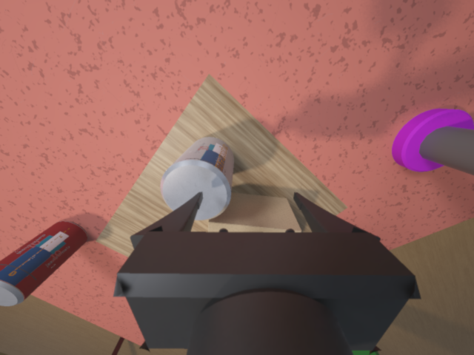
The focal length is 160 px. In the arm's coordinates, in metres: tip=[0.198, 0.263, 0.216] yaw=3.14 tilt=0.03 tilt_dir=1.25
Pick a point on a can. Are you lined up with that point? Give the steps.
Can: pixel (201, 177)
Going straight down, the gripper lands at: (244, 154)
Error right in the picture ~ -0.045 m
Error up in the picture ~ 0.011 m (as if seen from straight overhead; perspective puts the point's pixel below the landing spot)
Picture right, in the arm's axes = (cos(yaw), sin(yaw)) = (cos(3.14), sin(3.14)) = (-1.000, 0.002)
Picture up, in the arm's axes = (-sin(yaw), cos(yaw)) = (-0.002, -1.000)
Move = error right * picture right + error up * picture up = -0.045 * (-1.000, 0.002) + 0.011 * (-0.002, -1.000) = (0.045, -0.011) m
Target = tip + move = (0.198, 0.263) + (0.045, -0.011) = (0.243, 0.252) m
Distance to move = sqrt(0.045**2 + (-0.011)**2) = 0.046 m
Lined up (within 0.02 m)? 0.046 >= 0.02, so no
